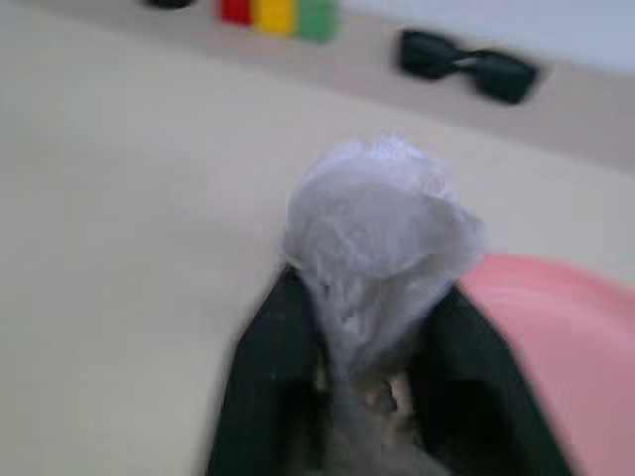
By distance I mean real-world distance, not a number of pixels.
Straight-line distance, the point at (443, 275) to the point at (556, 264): 18.2 centimeters.
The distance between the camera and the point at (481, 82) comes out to 38.5 centimeters.
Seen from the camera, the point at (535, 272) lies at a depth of 21.2 centimeters.
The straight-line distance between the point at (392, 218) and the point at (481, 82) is 38.2 centimeters.
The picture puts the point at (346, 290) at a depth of 6.7 centimeters.
